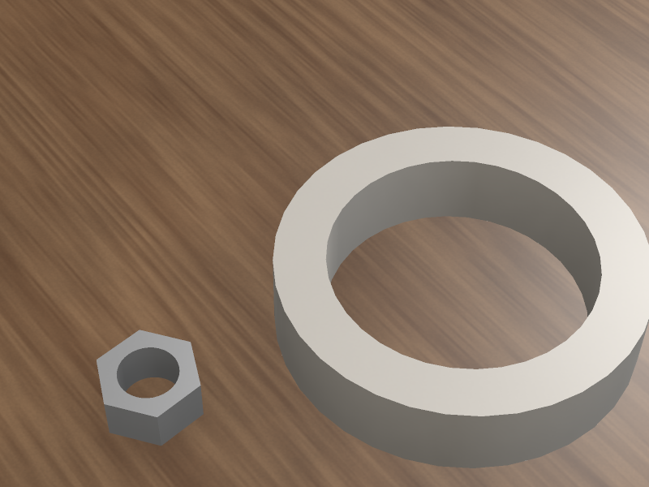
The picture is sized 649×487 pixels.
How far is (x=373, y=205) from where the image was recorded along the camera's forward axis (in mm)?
409

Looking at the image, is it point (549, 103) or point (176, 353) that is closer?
point (176, 353)

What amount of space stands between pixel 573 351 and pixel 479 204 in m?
0.073

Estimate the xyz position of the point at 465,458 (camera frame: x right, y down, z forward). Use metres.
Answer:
(0.037, 0.056, 0.361)

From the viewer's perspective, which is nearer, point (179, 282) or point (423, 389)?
point (423, 389)

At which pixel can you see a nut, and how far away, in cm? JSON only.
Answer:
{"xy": [143, 364], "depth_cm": 37.8}

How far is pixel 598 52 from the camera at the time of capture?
1.564 ft

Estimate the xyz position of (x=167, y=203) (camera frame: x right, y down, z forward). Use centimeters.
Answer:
(-4.9, -1.2, 42.7)

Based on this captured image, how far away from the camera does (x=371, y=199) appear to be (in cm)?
40.6

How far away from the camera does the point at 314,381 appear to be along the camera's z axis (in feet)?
1.211

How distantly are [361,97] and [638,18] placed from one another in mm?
108

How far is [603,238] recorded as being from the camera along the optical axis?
387mm

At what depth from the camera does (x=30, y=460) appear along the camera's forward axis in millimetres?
365

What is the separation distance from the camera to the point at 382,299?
0.403m

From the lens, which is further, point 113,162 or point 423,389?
point 113,162

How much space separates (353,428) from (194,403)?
0.043 metres

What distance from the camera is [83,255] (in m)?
0.413

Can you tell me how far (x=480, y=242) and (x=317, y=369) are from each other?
8.1 centimetres
